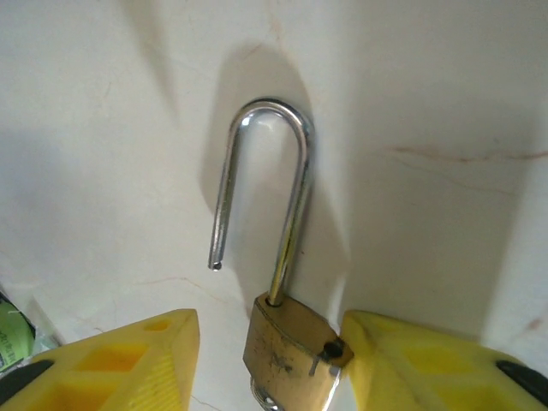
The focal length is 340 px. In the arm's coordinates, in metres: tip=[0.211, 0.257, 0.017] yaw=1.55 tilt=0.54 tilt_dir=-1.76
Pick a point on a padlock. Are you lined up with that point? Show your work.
Padlock: at (287, 342)
Where the gripper would land: (277, 325)
Error right in the picture ≈ 0.006 m
Error up in the picture ≈ 0.001 m
Picture right, in the arm's axes = (cos(yaw), sin(yaw)) = (cos(1.55), sin(1.55)) = (0.021, 1.000)
Picture up, in the arm's axes = (-sin(yaw), cos(yaw)) = (-1.000, 0.021)
Move = error right × picture right + error up × picture up = 0.006 × (0.021, 1.000) + 0.001 × (-1.000, 0.021) = (-0.001, 0.006) m
New position = tip + move = (0.211, 0.257) + (-0.001, 0.006) = (0.210, 0.263) m
Length of the move = √((-0.001)² + 0.006²) = 0.006 m
Lined up (within 0.02 m)? 0.006 < 0.02, so yes
